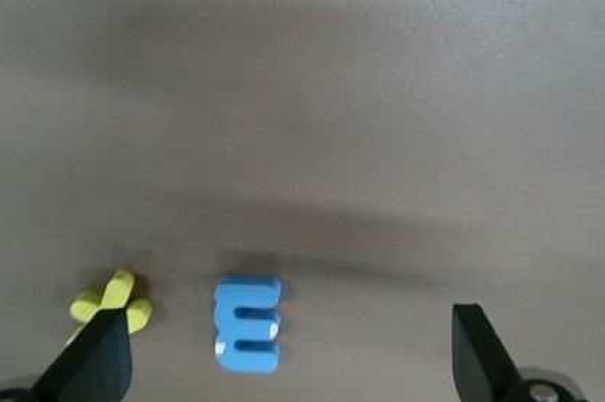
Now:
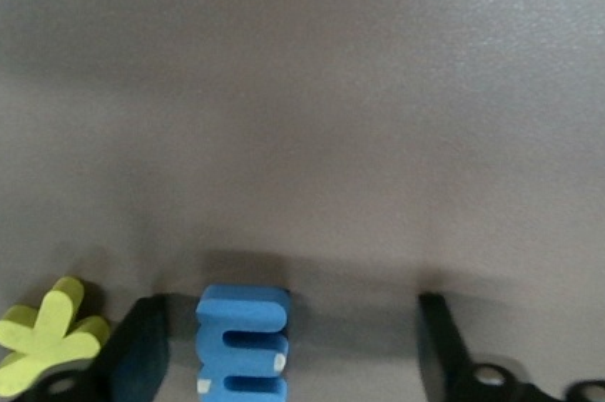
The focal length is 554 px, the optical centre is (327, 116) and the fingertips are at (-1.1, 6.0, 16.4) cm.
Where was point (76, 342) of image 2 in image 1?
[129, 317]
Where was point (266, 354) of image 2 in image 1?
[264, 324]
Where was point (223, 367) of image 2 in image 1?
[233, 333]
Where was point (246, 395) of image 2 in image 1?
[249, 355]
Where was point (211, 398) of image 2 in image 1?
[225, 357]
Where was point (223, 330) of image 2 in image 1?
[233, 306]
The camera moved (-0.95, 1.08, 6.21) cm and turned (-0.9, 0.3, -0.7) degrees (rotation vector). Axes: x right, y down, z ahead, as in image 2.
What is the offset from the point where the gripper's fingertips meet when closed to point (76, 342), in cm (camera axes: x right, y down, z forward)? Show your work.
Match in image 1: (129, 317)
Lens distortion: small
With the camera's turn undone = (129, 317) rotated by (0.9, -0.3, 0.7) degrees = (124, 305)
Shift in x = 124 - 76 = 48 px
Pixels from centre = 124 - 327 = -203 px
Depth = (focal length × move right - pixels from centre × move ahead) / shift = (554 × (-0.95) - (-203) × 6.21) / 48 = (-526.3 - (-1260.63)) / 48 = 734.33 / 48 = 15.3 cm
Right of the camera = (x - centre x) × depth / focal length = (76 - 327) × 15.3 / 554 = -6.9 cm
Down from the camera = (y - centre y) × depth / focal length = (342 - 116) × 15.3 / 554 = 6.2 cm
Offset = (right, down, depth) - fingertips = (-6.9, 6.2, 15.3) - (-1.1, 6.0, 16.4) = (-5.8, 0.2, -1.1) cm
Would the fingertips close on that exact spot? no
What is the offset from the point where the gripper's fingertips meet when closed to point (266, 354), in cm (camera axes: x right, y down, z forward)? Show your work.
Match in image 1: (264, 324)
Lens distortion: small
With the camera's turn undone = (264, 324) rotated by (0.9, -0.3, 0.7) degrees = (259, 313)
Shift in y = 313 - 354 = -41 px
Pixels from centre = 313 - 116 = 197 px
Depth = (focal length × move down - pixels from centre × move ahead) / shift = (554 × 1.08 - 197 × 6.21) / (-41) = (598.32 - 1223.37) / (-41) = -625.05 / (-41) = 15.2 cm
Right of the camera = (x - centre x) × depth / focal length = (266 - 327) × 15.2 / 554 = -1.7 cm
Down from the camera = (y - centre y) × depth / focal length = (354 - 116) × 15.2 / 554 = 6.5 cm
Offset = (right, down, depth) - fingertips = (-1.7, 6.5, 15.2) - (-1.1, 6.0, 16.4) = (-0.6, 0.5, -1.2) cm
Would the fingertips close on that exact spot? yes
